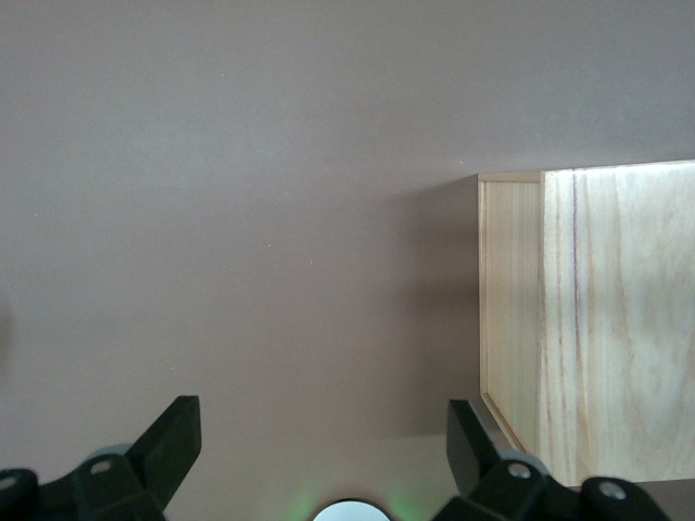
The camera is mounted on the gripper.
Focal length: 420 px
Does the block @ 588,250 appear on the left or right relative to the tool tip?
It's right for the block @ 588,250.
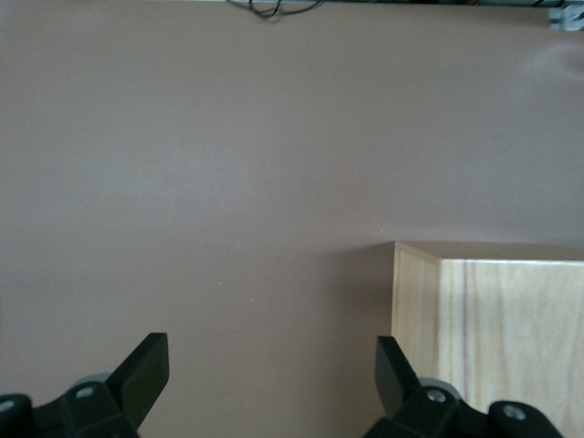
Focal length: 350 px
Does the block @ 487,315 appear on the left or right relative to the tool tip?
It's right for the block @ 487,315.
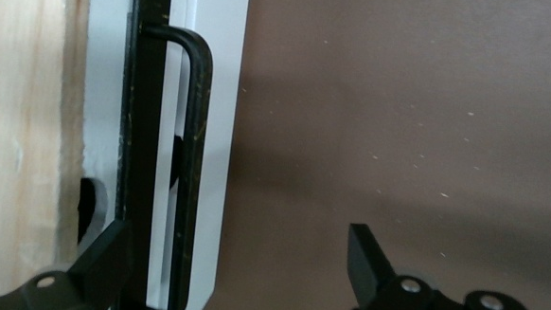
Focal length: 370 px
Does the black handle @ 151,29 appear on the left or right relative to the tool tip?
It's left for the black handle @ 151,29.
